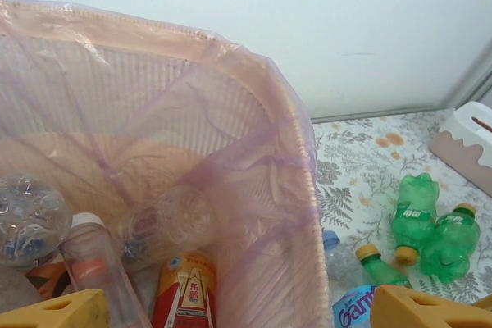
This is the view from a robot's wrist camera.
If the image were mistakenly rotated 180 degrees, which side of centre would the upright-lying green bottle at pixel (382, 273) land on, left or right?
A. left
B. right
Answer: A
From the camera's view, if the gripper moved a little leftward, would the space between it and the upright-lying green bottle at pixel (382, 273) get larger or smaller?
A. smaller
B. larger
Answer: B
